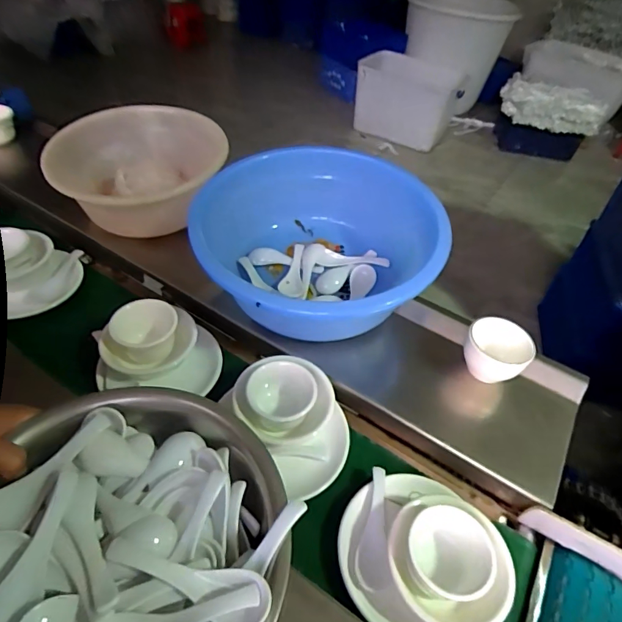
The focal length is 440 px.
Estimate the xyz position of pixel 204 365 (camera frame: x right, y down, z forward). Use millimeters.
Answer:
(-137, 70, 567)

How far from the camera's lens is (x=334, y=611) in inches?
14.63

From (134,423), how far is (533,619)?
1.381ft

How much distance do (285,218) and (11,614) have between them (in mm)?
567

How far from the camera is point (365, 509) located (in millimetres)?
457

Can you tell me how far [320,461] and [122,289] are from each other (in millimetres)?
396

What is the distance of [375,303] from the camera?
47.4 centimetres

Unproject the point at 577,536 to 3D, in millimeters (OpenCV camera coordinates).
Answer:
(269, 228, 446)

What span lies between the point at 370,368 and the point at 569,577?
0.965 feet

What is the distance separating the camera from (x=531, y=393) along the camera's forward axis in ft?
1.805

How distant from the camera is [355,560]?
424 mm

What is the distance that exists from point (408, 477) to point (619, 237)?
5.004ft

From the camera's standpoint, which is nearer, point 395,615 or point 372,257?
point 395,615

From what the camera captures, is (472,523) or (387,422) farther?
(387,422)

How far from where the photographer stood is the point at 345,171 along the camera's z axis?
26.35 inches

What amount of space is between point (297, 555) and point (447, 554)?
14.6 cm

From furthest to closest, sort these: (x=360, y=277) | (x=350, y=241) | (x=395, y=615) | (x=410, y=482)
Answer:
(x=350, y=241) → (x=360, y=277) → (x=410, y=482) → (x=395, y=615)

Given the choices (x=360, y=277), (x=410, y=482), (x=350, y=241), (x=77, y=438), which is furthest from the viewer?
(x=350, y=241)

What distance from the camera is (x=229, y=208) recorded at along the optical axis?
25.91 inches

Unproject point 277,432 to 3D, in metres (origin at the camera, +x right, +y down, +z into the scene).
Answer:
(-0.038, 0.136, 0.493)

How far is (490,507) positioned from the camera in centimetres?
49.2

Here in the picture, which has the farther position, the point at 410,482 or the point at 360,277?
the point at 360,277

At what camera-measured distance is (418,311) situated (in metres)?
0.634
